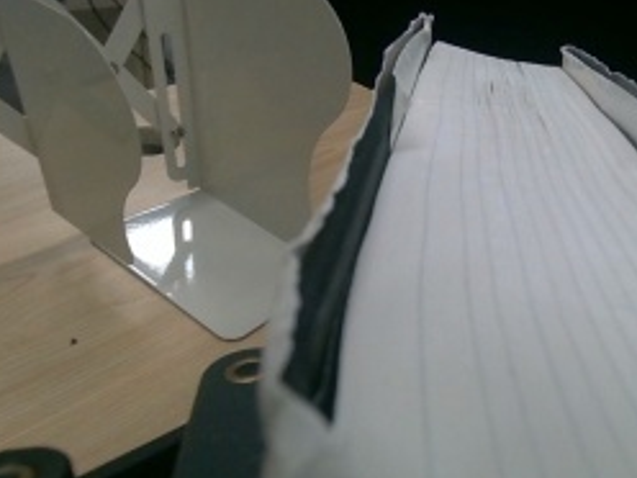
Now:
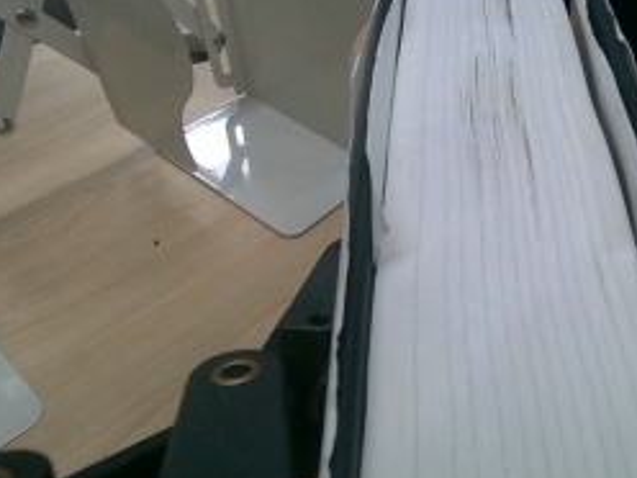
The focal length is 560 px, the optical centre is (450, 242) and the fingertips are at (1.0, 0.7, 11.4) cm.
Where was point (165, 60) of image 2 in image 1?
[115, 149]
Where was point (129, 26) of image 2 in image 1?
[81, 113]
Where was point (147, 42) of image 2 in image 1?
[98, 129]
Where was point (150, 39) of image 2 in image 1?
[101, 127]
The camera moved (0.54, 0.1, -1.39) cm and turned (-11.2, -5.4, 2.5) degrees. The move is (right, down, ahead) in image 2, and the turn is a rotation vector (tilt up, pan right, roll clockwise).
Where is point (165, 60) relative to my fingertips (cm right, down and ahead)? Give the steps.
Same point in image 1: (115, 149)
Lens distortion: small
Corrected for the turn = (115, 149) rotated by (11.2, 5.4, -2.5) degrees = (163, 53)
Shift in y = 53 - 60 = -7 px, too small to triangulate
Depth by eye: about 27.9 cm
Right of the camera = (x - centre x) * depth / focal length = (165 - 450) * 27.9 / 560 = -14.2 cm
Down from the camera = (y - centre y) * depth / focal length = (60 - 242) * 27.9 / 560 = -9.1 cm
Offset = (right, down, depth) - fingertips = (-14.2, -9.1, 27.9) - (1.0, 0.7, 11.4) = (-15.2, -9.8, 16.5) cm
Would the fingertips close on that exact spot? no
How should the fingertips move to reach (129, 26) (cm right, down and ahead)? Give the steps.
Same point in image 1: (81, 113)
Lens distortion: small
Corrected for the turn = (81, 113) rotated by (11.2, 5.4, -2.5) degrees = (125, 18)
Shift in y = 18 - 26 = -8 px, too small to triangulate
Depth by eye: about 27.9 cm
Right of the camera: about -16.2 cm
Down from the camera: about -10.8 cm
Offset = (right, down, depth) - fingertips = (-16.2, -10.8, 27.9) - (1.0, 0.7, 11.4) = (-17.2, -11.5, 16.5) cm
Would the fingertips close on that exact spot? no
